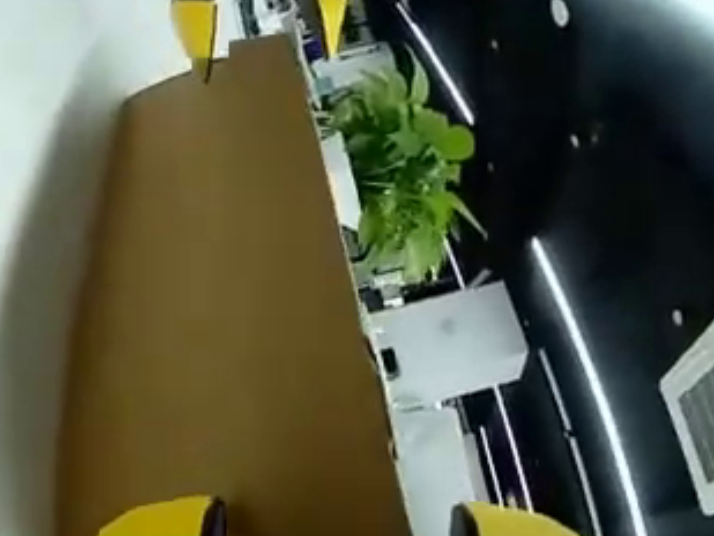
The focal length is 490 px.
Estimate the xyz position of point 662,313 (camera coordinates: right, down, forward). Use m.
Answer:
(1.969, 0.266, 2.677)

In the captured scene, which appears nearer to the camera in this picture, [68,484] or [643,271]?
[68,484]

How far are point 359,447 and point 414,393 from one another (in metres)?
5.487

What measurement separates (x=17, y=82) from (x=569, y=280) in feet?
14.232

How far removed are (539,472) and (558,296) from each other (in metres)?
2.538

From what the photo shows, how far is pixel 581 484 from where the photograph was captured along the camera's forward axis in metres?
4.571

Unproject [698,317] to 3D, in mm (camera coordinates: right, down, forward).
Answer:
(1983, 260, 2291)

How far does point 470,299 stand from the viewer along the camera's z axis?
5.492m

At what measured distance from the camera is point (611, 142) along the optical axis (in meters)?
2.839

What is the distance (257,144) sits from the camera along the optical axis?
0.676 ft

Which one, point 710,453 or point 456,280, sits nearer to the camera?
point 710,453

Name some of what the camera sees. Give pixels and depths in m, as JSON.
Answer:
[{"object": "green plant", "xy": [405, 179], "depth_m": 0.758}]

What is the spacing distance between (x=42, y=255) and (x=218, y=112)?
0.112m

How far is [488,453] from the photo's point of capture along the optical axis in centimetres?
581.9

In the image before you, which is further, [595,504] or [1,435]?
[595,504]

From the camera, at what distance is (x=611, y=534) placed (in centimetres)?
393.2

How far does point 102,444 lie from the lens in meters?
0.136

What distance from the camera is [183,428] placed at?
0.134 m
